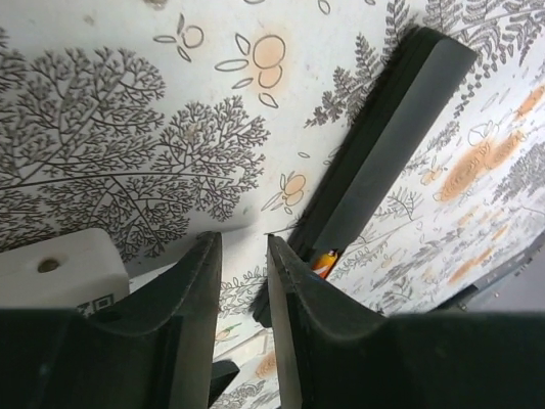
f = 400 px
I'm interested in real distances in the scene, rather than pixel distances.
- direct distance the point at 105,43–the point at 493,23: 0.159m.
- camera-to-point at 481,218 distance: 0.354m.
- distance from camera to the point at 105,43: 0.083m.
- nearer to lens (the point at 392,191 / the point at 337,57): The point at 337,57.
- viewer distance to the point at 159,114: 0.102m.
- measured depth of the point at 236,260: 0.168m.
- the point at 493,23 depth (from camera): 0.169m.
